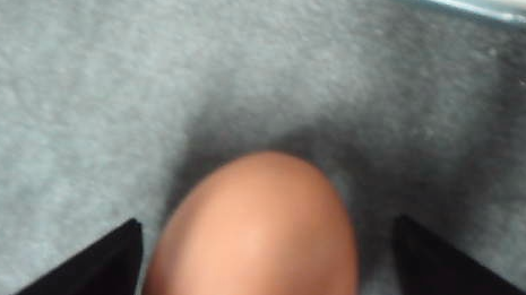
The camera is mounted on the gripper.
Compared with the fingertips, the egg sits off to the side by 4 mm left.
